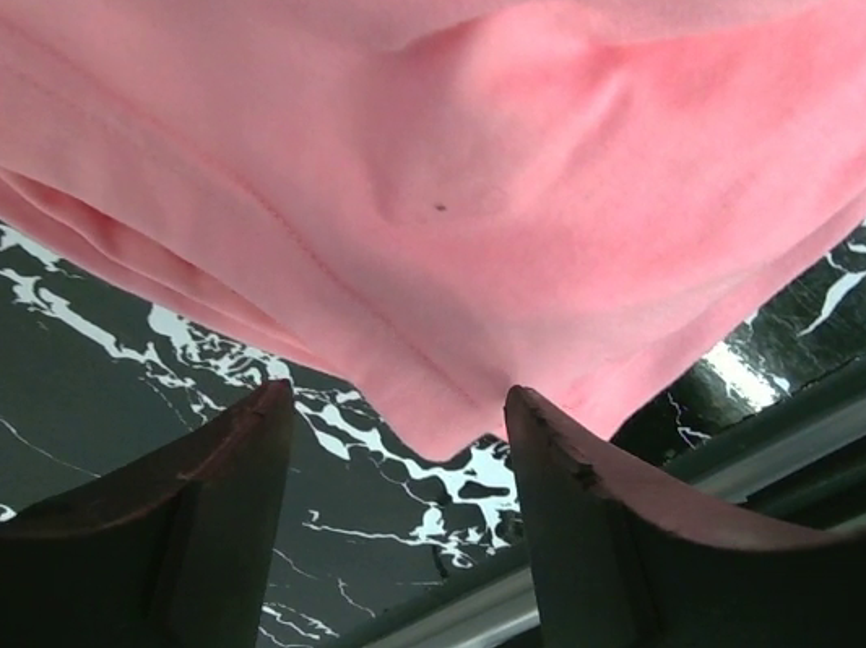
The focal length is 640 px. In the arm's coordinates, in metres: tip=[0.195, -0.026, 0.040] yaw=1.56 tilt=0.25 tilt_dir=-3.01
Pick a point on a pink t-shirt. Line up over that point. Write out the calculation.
Pink t-shirt: at (455, 164)
Where the gripper would land: (402, 364)
Gap right in the image ~ 0.010 m
Gap up in the image ~ 0.054 m
Image right, in the arm's axes = (cos(yaw), sin(yaw)) = (cos(1.56), sin(1.56)) = (0.011, 1.000)
Image up, in the arm's axes = (-sin(yaw), cos(yaw)) = (-1.000, 0.011)
Move = gap right * image right + gap up * image up = 0.010 * (0.011, 1.000) + 0.054 * (-1.000, 0.011) = (-0.054, 0.011) m
Target = tip + move = (0.195, -0.026) + (-0.054, 0.011) = (0.141, -0.015) m
Distance to move = sqrt((-0.054)**2 + 0.011**2) = 0.055 m
Lined up to begin with (within 0.02 m)? 0.055 >= 0.02, so no
